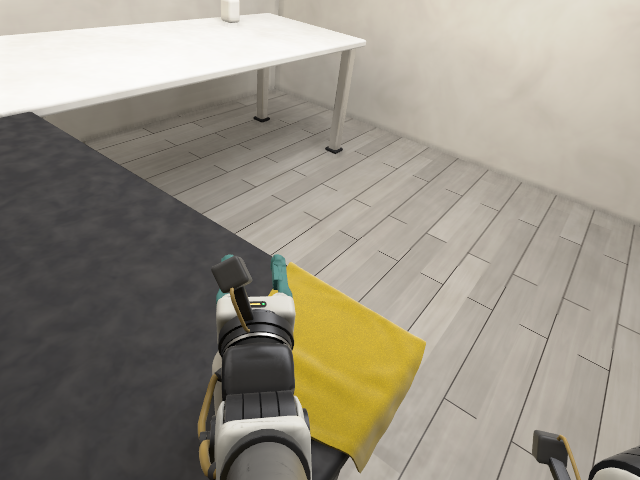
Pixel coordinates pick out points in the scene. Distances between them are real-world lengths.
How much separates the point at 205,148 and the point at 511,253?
1993 mm

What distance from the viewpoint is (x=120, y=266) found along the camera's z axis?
75.2cm

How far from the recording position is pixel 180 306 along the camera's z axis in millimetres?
694

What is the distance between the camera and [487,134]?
2.930 metres

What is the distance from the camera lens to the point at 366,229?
2240 mm

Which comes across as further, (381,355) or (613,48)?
(613,48)

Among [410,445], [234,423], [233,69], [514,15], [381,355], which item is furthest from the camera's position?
[514,15]

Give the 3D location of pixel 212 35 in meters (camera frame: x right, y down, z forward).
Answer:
(-0.570, -1.083, 2.196)

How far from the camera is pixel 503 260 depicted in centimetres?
216.4

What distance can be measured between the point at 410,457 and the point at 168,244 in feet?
3.279

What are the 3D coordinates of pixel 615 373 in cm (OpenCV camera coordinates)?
(117.6, 53.1, 165.0)

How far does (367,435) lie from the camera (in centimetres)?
55.7

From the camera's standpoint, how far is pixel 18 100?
1.263 metres

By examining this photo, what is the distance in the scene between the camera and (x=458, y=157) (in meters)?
3.127

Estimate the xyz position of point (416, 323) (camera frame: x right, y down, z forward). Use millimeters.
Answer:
(404, 350, 1736)

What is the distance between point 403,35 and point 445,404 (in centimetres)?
255.6

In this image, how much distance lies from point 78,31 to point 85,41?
182 millimetres

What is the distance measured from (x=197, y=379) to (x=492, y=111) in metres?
2.844

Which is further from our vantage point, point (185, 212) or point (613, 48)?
point (613, 48)

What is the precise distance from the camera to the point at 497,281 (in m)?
2.021

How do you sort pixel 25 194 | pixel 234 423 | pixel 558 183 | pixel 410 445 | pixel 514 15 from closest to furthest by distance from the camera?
pixel 234 423
pixel 25 194
pixel 410 445
pixel 514 15
pixel 558 183

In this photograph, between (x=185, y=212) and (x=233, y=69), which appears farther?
(x=233, y=69)

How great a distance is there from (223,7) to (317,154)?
1.052 m
